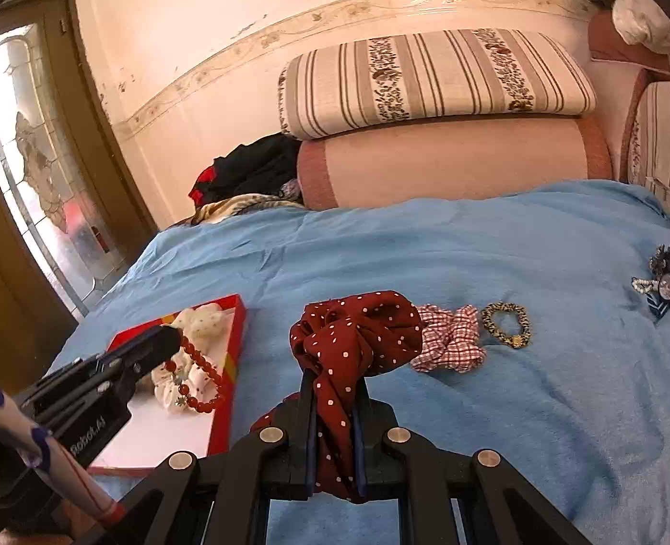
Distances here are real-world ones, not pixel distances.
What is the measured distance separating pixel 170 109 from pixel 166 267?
2.512ft

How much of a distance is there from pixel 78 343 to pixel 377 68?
95.6 centimetres

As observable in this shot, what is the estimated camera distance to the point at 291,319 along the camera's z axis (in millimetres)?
382

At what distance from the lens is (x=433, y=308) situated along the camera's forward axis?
11.59 inches

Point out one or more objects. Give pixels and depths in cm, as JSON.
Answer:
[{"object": "dark red polka-dot scrunchie", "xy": [356, 336], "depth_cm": 10.5}, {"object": "checked scrunchie", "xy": [449, 341], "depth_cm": 26.3}, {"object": "blue bedspread", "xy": [501, 252], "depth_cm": 37.2}]

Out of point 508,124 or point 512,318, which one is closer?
point 512,318

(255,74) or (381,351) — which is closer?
(381,351)

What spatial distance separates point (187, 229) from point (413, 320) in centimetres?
82.4

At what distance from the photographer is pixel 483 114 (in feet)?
1.714

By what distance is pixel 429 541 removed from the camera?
1.48 inches

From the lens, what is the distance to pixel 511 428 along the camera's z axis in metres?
0.184

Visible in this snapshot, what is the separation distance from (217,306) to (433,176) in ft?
1.671

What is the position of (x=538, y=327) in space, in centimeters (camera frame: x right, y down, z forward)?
(22.0, 5.3, 25.9)

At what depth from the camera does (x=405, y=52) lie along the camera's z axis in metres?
0.546

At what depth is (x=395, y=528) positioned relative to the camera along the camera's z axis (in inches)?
5.71

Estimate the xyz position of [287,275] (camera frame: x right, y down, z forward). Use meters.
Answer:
(-0.077, 0.004, 0.478)

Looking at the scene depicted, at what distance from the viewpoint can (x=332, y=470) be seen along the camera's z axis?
80 millimetres

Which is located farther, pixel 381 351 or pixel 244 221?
pixel 244 221
